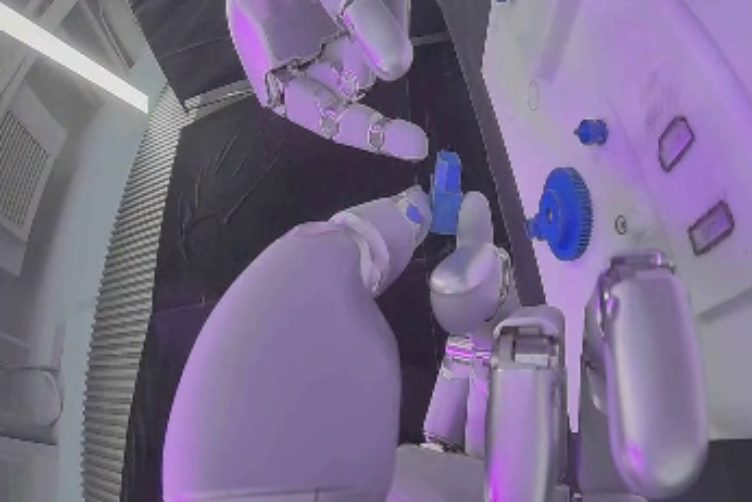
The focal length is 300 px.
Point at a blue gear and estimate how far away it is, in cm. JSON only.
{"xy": [564, 214], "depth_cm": 19.9}
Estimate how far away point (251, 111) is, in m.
1.097
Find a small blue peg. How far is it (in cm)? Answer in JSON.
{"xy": [592, 133], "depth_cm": 15.7}
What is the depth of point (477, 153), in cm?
90.7
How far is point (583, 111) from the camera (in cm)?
17.5
